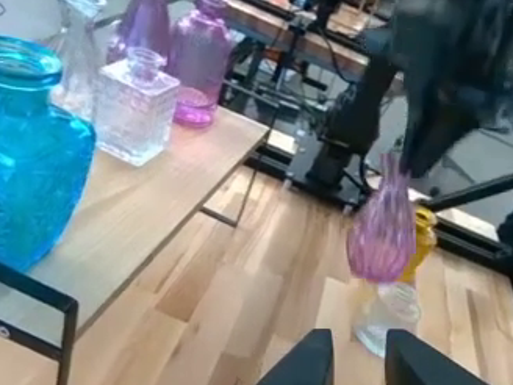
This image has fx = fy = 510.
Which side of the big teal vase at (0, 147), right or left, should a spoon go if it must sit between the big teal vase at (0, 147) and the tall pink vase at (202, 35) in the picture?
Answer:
right
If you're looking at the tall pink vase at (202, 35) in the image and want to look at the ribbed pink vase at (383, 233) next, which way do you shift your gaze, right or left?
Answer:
right
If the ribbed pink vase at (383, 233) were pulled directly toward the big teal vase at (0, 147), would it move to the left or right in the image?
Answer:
left
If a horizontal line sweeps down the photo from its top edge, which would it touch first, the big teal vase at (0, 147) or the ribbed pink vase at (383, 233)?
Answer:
the big teal vase
